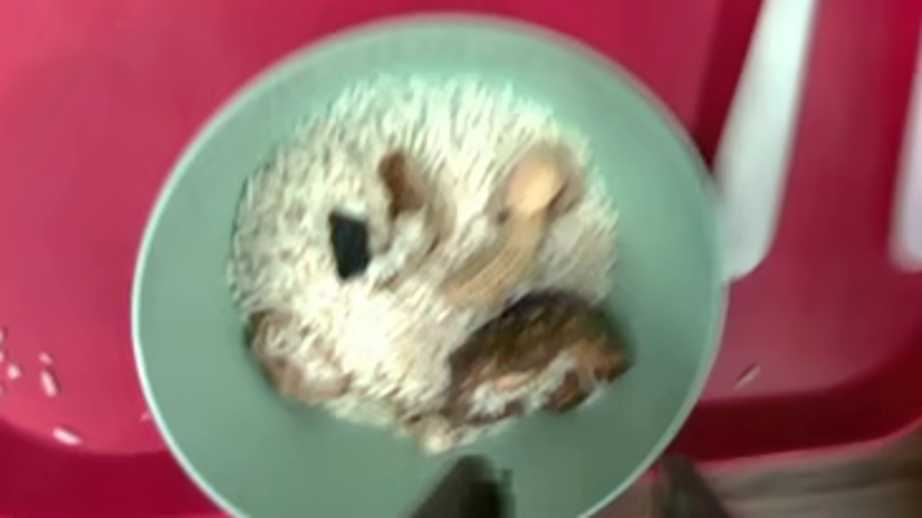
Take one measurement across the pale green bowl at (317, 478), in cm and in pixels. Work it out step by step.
Physical size ≈ 11.7 cm
Opposite edges: (131, 308), (718, 267)
Size in pixels = sqrt((718 - 131)^2 + (308 - 267)^2) = 588 px
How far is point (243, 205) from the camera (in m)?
0.187
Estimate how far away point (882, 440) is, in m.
0.249
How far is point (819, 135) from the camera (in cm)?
23.0
